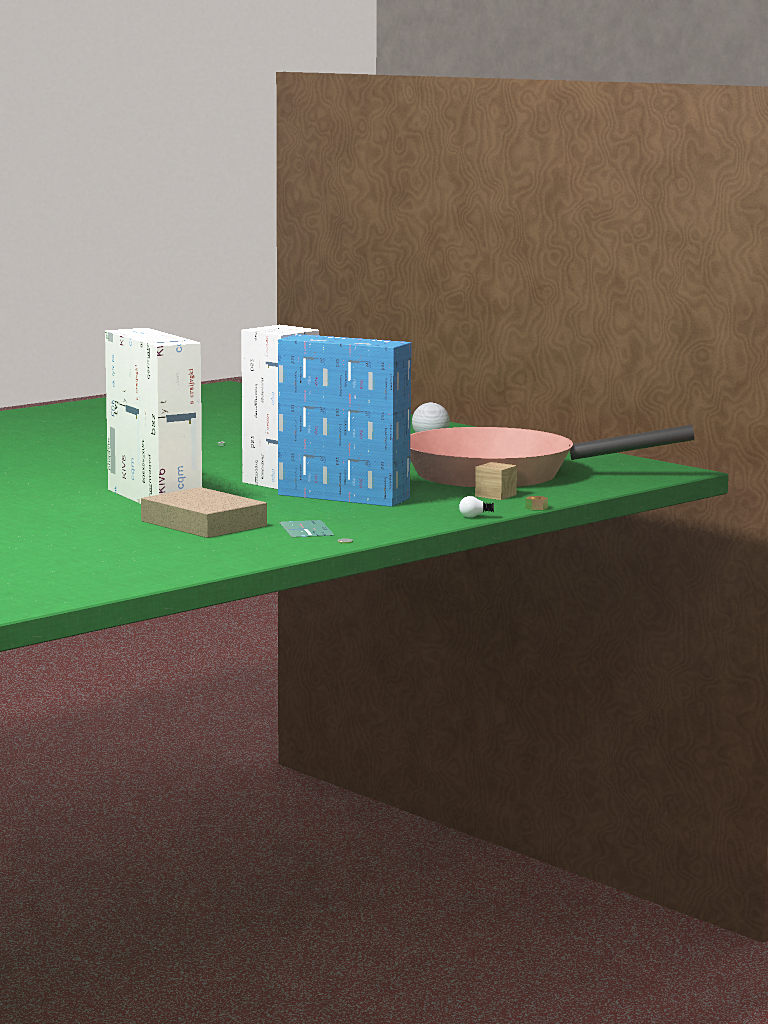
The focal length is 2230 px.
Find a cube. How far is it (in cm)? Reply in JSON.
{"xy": [496, 480], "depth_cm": 294.1}
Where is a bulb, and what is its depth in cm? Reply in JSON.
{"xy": [474, 507], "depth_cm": 282.1}
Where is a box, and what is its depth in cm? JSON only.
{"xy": [152, 413], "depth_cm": 283.8}
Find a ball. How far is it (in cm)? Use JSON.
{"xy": [430, 417], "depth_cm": 333.0}
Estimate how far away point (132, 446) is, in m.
2.903
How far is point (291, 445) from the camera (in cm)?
293.9
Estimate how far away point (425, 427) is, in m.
3.333
